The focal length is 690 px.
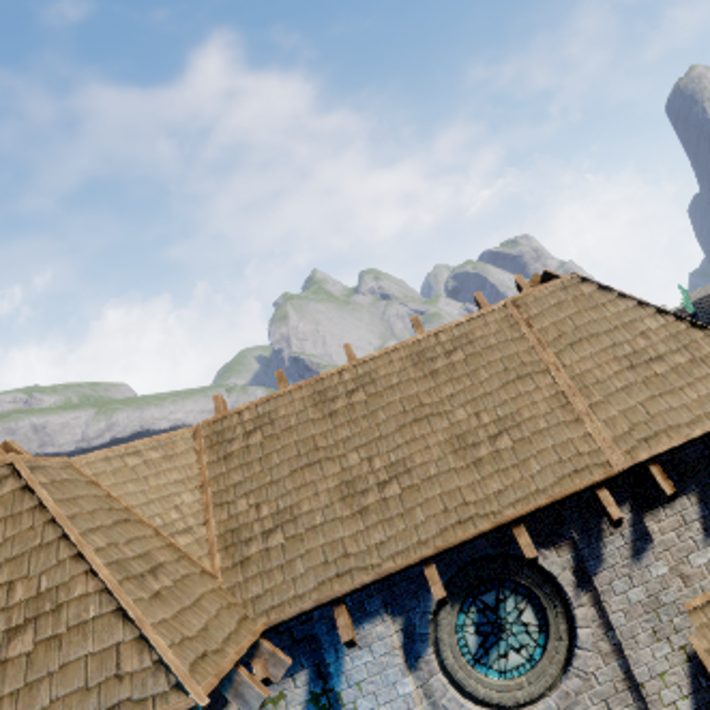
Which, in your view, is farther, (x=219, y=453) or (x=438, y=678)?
(x=219, y=453)

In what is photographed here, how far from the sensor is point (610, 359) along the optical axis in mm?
10868

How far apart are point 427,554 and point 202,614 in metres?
2.95

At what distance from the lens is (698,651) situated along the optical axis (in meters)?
9.43

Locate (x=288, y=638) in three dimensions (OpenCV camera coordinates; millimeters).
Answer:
(-843, 3916, 10199)

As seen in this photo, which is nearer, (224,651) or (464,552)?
(224,651)

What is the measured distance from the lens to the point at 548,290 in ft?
39.8

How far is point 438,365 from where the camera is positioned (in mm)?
11723

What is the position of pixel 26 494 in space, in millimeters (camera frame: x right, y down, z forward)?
(-3897, 1653, 9001)

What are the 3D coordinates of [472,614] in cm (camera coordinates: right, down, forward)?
(176, 371, 1018)

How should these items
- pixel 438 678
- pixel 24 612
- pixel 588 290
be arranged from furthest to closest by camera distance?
pixel 588 290
pixel 438 678
pixel 24 612

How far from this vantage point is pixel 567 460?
32.8 ft

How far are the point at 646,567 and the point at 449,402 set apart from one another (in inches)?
147

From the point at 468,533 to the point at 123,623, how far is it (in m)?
4.45

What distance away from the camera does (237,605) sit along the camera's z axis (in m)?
9.92

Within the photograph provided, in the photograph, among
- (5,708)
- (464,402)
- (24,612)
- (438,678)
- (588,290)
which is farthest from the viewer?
(588,290)

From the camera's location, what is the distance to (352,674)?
9.87m

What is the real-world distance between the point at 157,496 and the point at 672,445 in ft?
25.2

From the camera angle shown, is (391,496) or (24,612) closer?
(24,612)

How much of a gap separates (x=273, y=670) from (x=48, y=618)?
3.09 metres

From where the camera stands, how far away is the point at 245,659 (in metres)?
9.62

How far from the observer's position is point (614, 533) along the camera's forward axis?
9.86 m

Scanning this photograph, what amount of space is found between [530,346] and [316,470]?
407 centimetres
